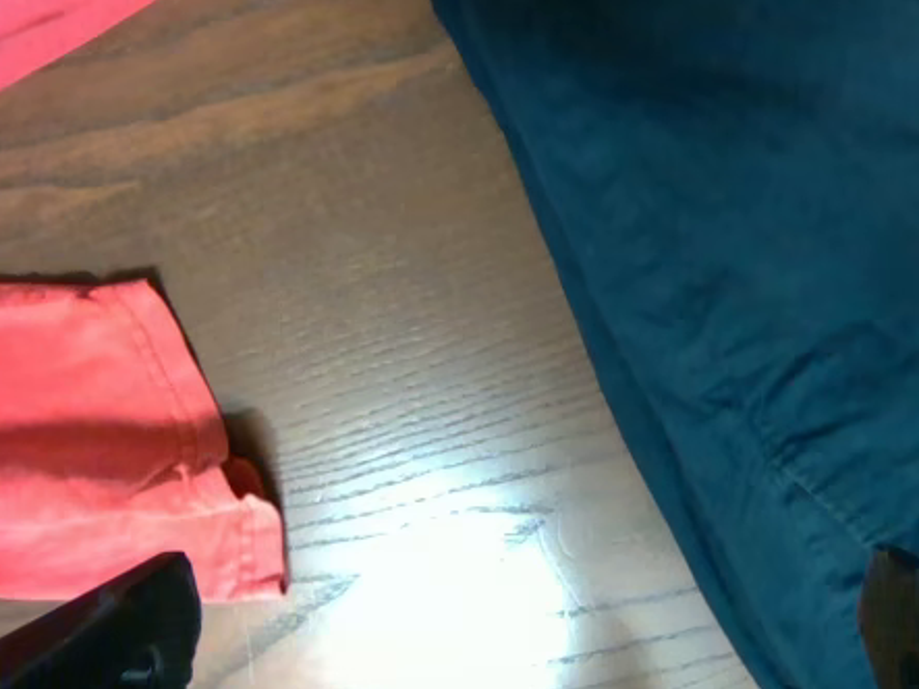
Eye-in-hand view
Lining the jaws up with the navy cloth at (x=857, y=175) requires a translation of 12.2 centimeters to the right and 3.0 centimeters up.
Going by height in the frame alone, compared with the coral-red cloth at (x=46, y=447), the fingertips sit lower.
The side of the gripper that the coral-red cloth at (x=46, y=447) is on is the left.
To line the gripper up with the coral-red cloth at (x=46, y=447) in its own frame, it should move 19.9 centimeters to the left and 7.8 centimeters down.
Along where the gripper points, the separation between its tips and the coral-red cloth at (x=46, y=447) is 16.4 centimeters.
